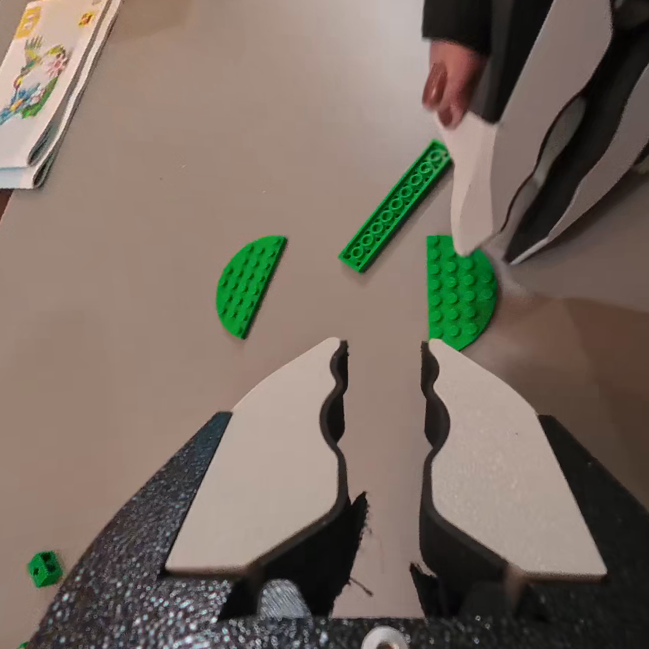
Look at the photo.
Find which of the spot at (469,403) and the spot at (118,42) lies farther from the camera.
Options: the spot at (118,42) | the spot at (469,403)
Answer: the spot at (118,42)
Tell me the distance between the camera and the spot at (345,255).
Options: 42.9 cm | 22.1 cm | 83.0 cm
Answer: 22.1 cm
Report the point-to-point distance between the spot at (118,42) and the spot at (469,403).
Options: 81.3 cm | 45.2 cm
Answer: 45.2 cm
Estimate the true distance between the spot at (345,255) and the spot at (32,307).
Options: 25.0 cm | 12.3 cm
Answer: 25.0 cm
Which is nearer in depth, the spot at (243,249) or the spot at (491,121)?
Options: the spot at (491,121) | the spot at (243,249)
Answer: the spot at (491,121)
